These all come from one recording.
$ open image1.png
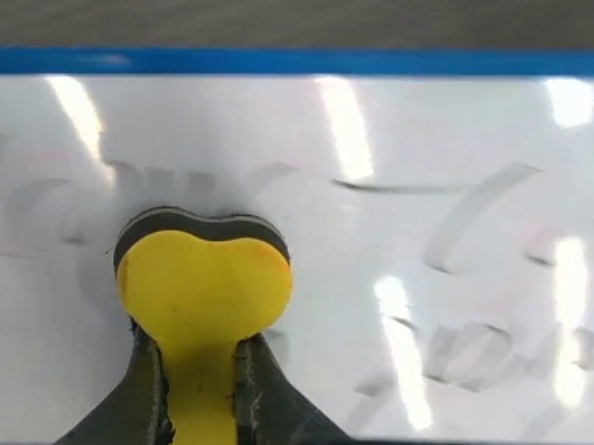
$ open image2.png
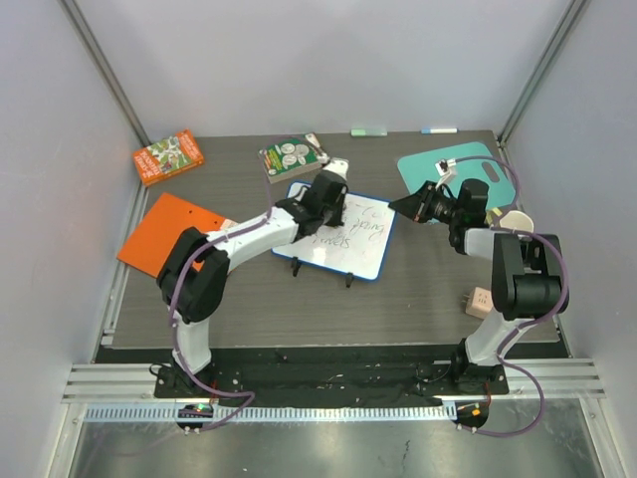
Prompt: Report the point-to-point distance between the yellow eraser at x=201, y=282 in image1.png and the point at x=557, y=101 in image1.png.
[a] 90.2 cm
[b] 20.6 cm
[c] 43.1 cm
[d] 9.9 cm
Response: [d]

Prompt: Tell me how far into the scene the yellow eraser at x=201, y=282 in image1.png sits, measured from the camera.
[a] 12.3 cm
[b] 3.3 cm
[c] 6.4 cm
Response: [a]

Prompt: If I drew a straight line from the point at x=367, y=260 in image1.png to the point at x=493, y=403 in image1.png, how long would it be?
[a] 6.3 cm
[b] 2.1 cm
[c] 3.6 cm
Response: [a]

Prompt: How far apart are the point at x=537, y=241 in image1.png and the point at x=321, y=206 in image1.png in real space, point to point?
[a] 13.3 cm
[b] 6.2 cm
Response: [b]

